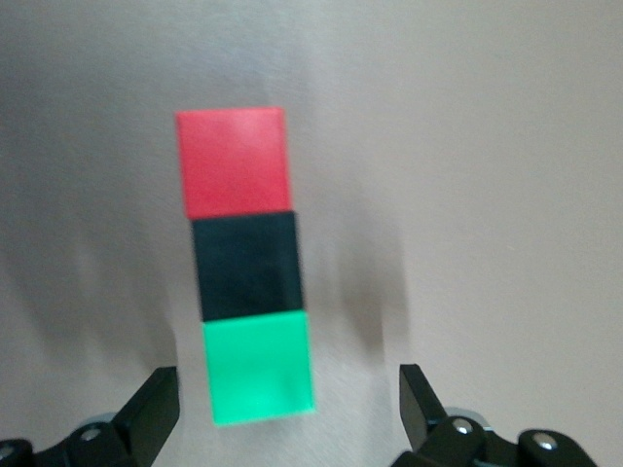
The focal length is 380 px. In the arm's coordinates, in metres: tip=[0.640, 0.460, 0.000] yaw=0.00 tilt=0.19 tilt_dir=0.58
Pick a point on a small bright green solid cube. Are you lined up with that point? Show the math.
Small bright green solid cube: pixel (258, 354)
Going straight down, the gripper lands at: (289, 372)
Error right in the picture ~ -0.014 m
Error up in the picture ~ 0.020 m
Picture right, in the arm's axes = (cos(yaw), sin(yaw)) = (cos(0.00), sin(0.00)) = (1.000, 0.000)
Picture up, in the arm's axes = (-sin(yaw), cos(yaw)) = (0.000, 1.000)
Move = error right * picture right + error up * picture up = -0.014 * (1.000, 0.000) + 0.020 * (0.000, 1.000) = (-0.014, 0.020) m
Goal = tip + move = (0.640, 0.460) + (-0.014, 0.020) = (0.626, 0.480) m
Length of the move = sqrt((-0.014)**2 + 0.020**2) = 0.024 m
Lined up (within 0.02 m)? 0.024 >= 0.02, so no
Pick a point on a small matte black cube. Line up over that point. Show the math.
Small matte black cube: pixel (247, 255)
Going straight down, the gripper lands at: (289, 372)
Error right in the picture ~ -0.017 m
Error up in the picture ~ 0.053 m
Picture right, in the arm's axes = (cos(yaw), sin(yaw)) = (cos(0.00), sin(0.00)) = (1.000, 0.000)
Picture up, in the arm's axes = (-sin(yaw), cos(yaw)) = (0.000, 1.000)
Move = error right * picture right + error up * picture up = -0.017 * (1.000, 0.000) + 0.053 * (0.000, 1.000) = (-0.017, 0.053) m
Goal = tip + move = (0.640, 0.460) + (-0.017, 0.053) = (0.623, 0.513) m
Length of the move = sqrt((-0.017)**2 + 0.053**2) = 0.056 m
Lined up already (within 0.02 m)? 0.056 >= 0.02, so no
